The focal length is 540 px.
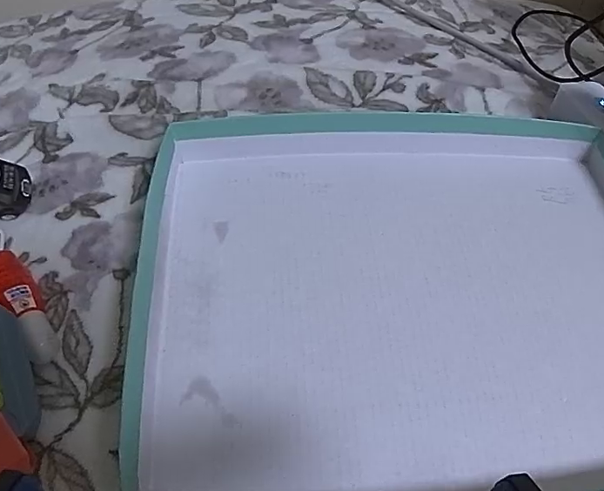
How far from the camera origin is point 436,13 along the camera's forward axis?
19.28 inches

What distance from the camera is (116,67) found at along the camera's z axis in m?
0.422

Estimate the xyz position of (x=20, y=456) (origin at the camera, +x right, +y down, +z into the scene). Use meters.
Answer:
(-0.122, 0.089, 0.196)

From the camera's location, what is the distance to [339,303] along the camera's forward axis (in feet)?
0.884

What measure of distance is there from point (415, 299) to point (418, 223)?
2.06 inches

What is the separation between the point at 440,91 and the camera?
0.391 metres

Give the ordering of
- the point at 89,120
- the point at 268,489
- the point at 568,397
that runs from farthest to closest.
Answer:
the point at 89,120 → the point at 568,397 → the point at 268,489

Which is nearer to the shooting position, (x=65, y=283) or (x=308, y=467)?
(x=308, y=467)

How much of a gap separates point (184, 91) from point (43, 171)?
0.119 meters

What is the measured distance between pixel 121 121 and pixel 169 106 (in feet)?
0.126

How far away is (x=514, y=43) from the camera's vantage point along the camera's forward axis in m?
0.460

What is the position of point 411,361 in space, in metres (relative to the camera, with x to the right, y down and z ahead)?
(0.053, 0.054, 0.248)

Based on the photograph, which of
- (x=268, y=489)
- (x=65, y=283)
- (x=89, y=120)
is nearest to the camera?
(x=268, y=489)

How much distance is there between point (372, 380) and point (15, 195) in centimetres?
23.8

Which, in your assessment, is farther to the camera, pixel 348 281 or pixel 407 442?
pixel 348 281

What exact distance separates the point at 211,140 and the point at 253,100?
0.072m

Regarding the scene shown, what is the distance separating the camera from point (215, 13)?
480mm

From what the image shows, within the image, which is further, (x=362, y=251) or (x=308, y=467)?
(x=362, y=251)

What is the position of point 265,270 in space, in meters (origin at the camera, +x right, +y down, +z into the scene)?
(-0.019, 0.013, 0.282)

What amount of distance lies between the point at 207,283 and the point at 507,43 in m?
0.372

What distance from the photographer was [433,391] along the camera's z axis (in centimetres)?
23.9

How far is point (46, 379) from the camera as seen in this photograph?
243 millimetres

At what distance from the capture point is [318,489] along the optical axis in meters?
0.209
